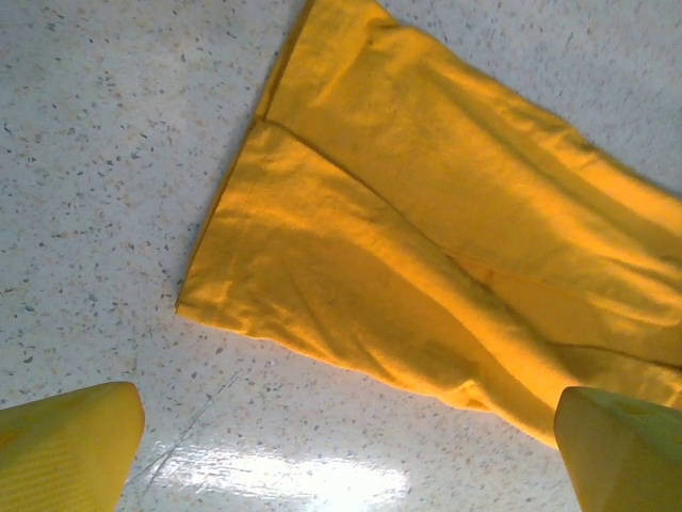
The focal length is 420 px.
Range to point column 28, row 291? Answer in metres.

About 0.202 m.

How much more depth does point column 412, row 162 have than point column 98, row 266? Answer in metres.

About 0.047 m.

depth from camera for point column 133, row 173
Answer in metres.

About 0.214 m.

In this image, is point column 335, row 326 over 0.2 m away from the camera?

Yes.

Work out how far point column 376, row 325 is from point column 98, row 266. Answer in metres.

About 0.157 m.

